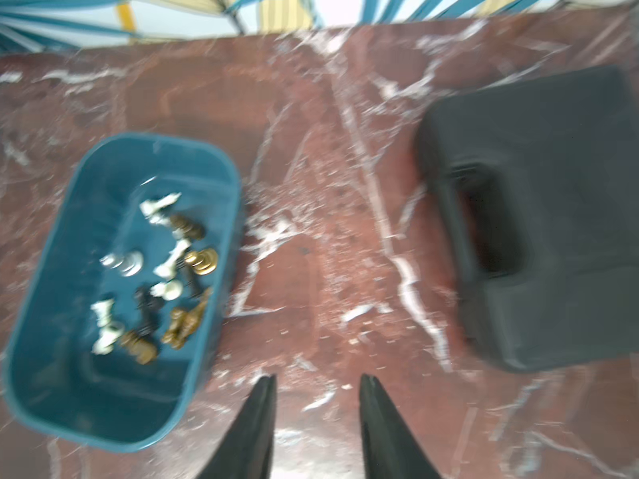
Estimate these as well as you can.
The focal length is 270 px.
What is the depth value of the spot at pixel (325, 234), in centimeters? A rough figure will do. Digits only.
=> 30
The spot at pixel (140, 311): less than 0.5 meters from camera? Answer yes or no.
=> Yes.
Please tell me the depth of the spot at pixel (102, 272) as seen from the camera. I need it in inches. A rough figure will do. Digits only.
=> 11
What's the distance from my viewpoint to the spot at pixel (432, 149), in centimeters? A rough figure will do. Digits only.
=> 26
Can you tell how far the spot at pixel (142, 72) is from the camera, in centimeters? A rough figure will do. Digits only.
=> 35
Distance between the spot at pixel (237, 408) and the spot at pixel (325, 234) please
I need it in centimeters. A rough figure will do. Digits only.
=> 19
